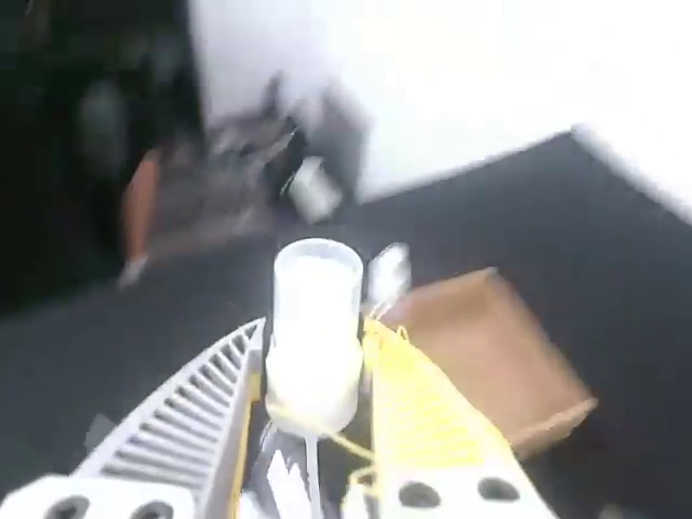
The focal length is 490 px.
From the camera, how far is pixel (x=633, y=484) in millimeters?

Roughly 417 mm

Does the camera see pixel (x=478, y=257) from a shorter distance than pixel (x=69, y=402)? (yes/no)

No

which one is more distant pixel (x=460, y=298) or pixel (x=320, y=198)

Pixel (x=320, y=198)

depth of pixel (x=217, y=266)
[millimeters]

Roughly 586 mm

